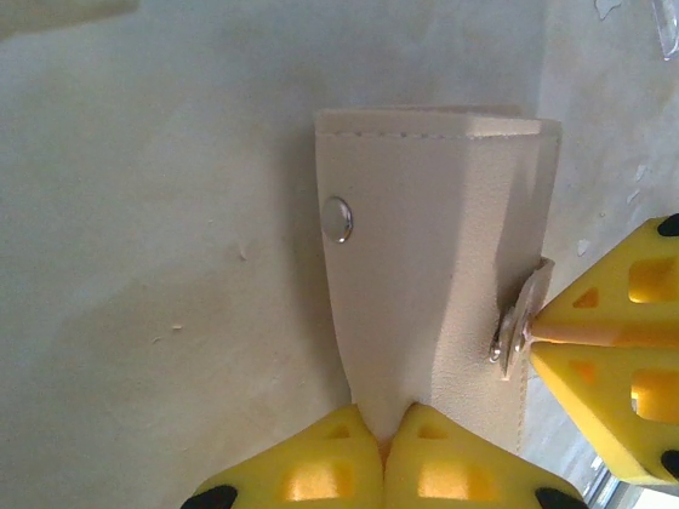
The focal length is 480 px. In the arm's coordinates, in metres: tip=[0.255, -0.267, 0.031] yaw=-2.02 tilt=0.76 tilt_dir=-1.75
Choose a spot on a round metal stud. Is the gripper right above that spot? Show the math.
Round metal stud: at (335, 213)
Going straight down, the gripper lands at: (328, 399)
Gap right in the picture ≈ -0.011 m
Gap up in the picture ≈ 0.046 m
Picture right, in the arm's axes = (cos(yaw), sin(yaw)) = (cos(-2.02), sin(-2.02)) = (-0.434, -0.901)
Picture up, in the arm's axes = (-sin(yaw), cos(yaw)) = (0.901, -0.434)
Move = gap right × picture right + gap up × picture up = -0.011 × (-0.434, -0.901) + 0.046 × (0.901, -0.434) = (0.046, -0.010) m
Target = tip + move = (0.255, -0.267) + (0.046, -0.010) = (0.301, -0.277) m
Distance to move = √(0.046² + (-0.010)²) = 0.047 m
Lined up (within 0.02 m)? 0.047 ≥ 0.02, so no
